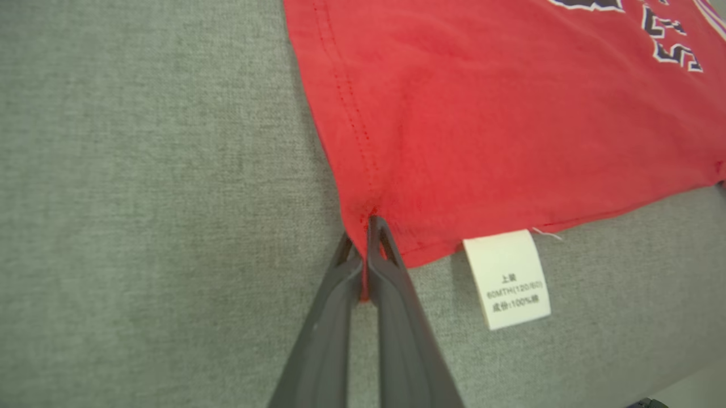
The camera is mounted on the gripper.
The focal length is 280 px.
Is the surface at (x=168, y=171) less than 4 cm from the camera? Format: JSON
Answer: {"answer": false}
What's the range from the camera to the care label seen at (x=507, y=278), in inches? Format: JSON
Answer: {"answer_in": 3.7}
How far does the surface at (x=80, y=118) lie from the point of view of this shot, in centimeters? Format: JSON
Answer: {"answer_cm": 8.2}
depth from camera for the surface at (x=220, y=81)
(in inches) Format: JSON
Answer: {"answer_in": 3.7}
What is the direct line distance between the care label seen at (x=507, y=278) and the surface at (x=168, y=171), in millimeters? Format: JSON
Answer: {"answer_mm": 116}
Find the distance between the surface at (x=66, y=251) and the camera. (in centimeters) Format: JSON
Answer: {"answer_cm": 7.6}
